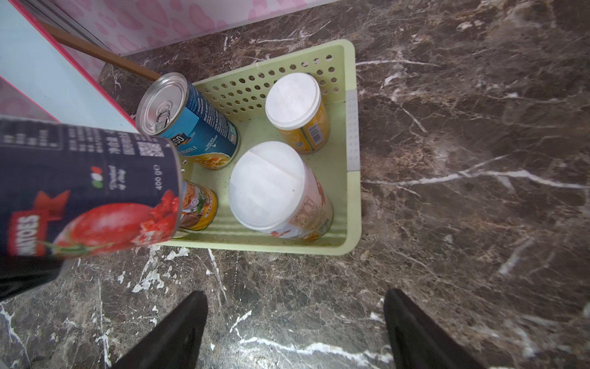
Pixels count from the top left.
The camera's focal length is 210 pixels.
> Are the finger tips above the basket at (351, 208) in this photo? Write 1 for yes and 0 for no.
0.
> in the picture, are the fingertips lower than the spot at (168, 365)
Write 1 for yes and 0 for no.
0.
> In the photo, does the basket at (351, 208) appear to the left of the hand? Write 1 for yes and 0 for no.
0
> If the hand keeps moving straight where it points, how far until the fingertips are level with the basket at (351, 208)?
8.0 cm from the fingertips.
